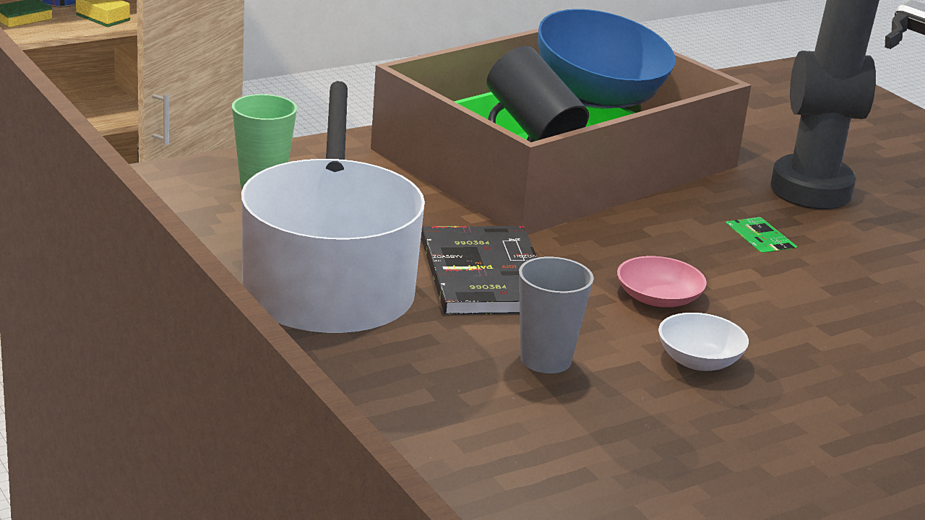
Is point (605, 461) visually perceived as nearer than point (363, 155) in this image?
Yes

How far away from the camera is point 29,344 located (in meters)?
2.009

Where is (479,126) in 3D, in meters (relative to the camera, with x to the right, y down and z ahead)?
(0.021, -0.164, 2.015)

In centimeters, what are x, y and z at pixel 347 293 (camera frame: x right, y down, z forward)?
(-12.2, 3.6, 175.0)

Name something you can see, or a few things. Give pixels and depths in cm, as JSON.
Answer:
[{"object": "cup", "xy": [262, 132], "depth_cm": 200.6}]

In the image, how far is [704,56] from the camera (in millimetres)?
5252

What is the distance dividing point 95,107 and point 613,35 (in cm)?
153.7

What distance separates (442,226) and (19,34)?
1.551 meters

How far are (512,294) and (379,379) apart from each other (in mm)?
223

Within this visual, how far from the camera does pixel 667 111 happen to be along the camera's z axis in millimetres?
2097

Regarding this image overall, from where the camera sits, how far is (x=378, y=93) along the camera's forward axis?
2.158 m

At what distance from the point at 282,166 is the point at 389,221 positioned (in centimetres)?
13.9

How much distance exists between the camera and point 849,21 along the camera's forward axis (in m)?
2.033

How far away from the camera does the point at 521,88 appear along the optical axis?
6.639 ft

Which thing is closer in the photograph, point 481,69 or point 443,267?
point 443,267

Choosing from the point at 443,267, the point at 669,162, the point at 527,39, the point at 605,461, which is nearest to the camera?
the point at 605,461

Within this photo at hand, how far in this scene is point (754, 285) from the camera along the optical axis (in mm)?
1945

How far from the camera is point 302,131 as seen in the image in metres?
4.481
